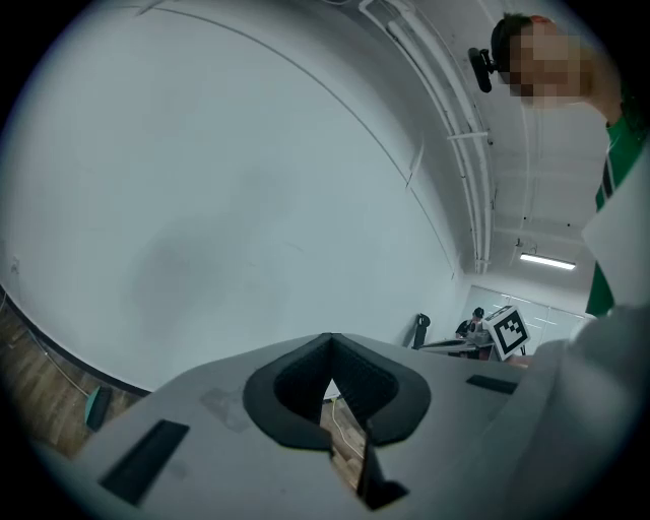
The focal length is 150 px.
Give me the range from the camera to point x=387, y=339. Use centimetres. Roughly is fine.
I'd estimate 143 cm.

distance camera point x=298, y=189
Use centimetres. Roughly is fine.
71 cm.

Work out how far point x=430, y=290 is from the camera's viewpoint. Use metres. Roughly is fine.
About 1.84 m from the camera.

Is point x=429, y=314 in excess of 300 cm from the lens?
No

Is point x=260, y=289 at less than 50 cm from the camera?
No

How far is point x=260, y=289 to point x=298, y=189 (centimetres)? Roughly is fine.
The distance is about 52 cm.

